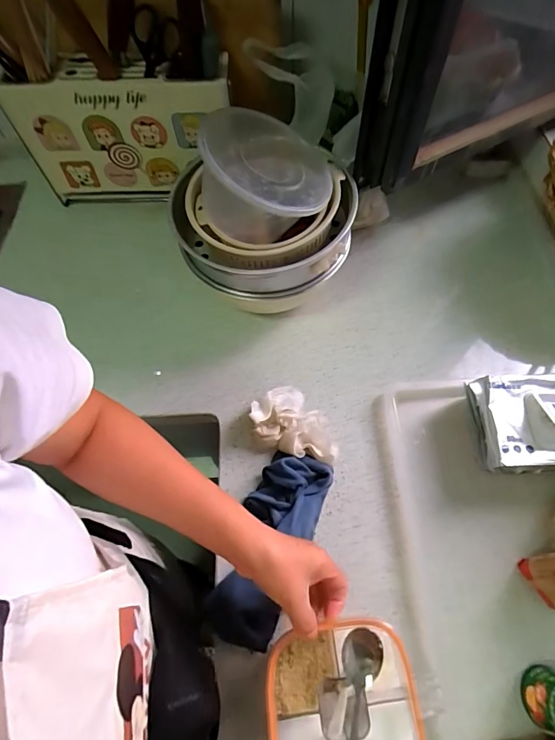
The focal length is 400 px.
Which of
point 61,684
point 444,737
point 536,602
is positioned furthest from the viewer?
point 536,602

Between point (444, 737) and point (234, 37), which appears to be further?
point (234, 37)

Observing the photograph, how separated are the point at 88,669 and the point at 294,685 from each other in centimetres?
25.0

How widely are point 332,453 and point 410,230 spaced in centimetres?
45.5

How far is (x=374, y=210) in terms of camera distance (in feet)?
2.319

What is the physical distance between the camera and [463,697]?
459mm

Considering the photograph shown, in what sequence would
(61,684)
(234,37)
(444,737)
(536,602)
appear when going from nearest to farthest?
(61,684) < (444,737) < (536,602) < (234,37)

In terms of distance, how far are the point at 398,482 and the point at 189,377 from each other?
0.342 meters

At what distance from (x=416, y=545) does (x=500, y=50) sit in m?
0.807

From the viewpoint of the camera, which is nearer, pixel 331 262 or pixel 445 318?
pixel 331 262

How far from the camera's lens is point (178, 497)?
0.387m

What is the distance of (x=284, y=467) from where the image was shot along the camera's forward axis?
1.724 ft

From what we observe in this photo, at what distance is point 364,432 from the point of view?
0.579 meters

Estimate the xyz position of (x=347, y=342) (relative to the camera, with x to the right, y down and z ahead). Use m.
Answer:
(0.115, -0.048, 0.644)

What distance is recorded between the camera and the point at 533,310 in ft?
2.162

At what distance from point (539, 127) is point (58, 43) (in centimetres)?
79.9

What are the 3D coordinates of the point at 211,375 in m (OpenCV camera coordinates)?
(-0.101, 0.005, 0.634)

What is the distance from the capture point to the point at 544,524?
0.511 metres

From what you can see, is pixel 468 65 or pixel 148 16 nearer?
pixel 148 16

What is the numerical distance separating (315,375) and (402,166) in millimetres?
337

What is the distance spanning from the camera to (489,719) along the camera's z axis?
17.77 inches

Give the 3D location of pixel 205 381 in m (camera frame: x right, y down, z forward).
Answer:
(-0.109, 0.015, 0.627)

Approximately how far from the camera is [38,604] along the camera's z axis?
0.734 feet
